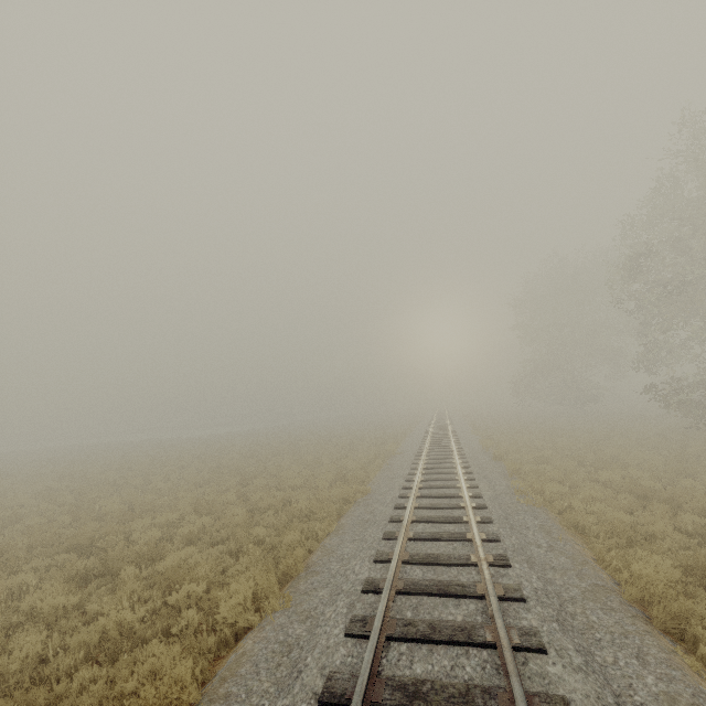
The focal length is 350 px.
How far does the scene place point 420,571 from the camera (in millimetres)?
6348

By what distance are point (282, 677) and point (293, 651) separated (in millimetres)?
457

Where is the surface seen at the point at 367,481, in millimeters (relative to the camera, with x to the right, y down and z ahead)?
(622, 5364, 14734)

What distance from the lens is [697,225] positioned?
64.5 ft

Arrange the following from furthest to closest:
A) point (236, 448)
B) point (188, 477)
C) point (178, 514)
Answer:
point (236, 448) → point (188, 477) → point (178, 514)

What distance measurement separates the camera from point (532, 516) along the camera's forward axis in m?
9.09

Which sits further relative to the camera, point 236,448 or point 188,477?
point 236,448

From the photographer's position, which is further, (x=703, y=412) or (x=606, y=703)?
(x=703, y=412)

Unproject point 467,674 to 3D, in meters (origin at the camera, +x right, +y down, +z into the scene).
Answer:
(1.28, 3.62, 3.97)

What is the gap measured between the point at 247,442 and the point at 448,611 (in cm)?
3236

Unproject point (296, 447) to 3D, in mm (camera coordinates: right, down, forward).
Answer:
(-4544, 7544, 28234)

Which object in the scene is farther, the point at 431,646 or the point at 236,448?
the point at 236,448

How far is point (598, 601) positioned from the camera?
5387mm

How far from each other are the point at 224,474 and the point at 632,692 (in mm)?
18148

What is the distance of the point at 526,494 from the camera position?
36.0 feet

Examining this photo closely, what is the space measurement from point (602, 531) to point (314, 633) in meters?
6.91

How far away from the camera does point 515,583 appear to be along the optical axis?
577cm

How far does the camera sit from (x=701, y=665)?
4.23m

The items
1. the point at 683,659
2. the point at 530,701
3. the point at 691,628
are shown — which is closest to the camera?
the point at 530,701

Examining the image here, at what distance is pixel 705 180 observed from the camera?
1697 centimetres

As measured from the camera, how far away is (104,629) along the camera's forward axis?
5652 millimetres

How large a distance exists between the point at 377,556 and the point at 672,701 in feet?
14.3

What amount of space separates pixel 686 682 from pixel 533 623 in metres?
1.51
